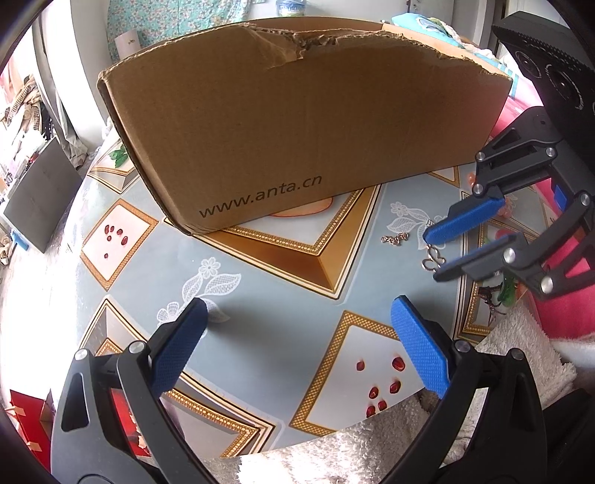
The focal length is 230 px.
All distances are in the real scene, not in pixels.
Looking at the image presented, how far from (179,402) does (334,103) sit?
16.7 cm

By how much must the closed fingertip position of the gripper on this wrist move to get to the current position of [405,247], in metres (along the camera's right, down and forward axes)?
(0.067, -0.028, 0.002)

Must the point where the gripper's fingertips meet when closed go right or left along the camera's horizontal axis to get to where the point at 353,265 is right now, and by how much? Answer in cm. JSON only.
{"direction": "right", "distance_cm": 3.1}

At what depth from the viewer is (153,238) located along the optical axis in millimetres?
137

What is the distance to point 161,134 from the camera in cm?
7.5

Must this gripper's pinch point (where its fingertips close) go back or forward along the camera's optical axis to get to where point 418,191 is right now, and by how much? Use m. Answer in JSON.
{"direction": "forward", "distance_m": 0.029}

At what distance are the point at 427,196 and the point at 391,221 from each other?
4.7cm

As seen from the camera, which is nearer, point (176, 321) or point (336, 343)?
point (176, 321)

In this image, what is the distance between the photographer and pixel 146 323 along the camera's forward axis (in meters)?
0.104

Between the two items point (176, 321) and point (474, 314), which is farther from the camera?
point (474, 314)

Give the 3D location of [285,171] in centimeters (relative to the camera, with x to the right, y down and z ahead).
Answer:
(-0.7, -3.6, 12.0)

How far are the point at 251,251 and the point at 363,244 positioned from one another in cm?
6.7

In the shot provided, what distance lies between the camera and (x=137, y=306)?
11.0 centimetres

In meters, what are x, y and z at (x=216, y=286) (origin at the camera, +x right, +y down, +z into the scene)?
(-0.046, 0.028, 0.120)

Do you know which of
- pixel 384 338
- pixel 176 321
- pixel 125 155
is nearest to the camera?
pixel 176 321

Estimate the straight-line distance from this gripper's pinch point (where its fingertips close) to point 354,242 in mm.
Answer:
46

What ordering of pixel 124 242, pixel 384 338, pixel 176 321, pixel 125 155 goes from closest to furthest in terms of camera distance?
pixel 176 321, pixel 384 338, pixel 124 242, pixel 125 155

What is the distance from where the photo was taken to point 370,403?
85 mm

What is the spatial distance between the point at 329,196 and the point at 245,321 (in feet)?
0.313

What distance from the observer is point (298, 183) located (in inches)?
5.18

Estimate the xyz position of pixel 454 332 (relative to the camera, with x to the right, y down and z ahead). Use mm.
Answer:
(90, 55, 100)

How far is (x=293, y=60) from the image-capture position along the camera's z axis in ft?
0.227

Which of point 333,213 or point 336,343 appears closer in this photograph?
point 336,343

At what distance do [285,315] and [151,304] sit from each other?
0.081 meters

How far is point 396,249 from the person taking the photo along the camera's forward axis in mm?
132

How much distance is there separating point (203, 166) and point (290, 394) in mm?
115

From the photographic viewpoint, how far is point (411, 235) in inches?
5.41
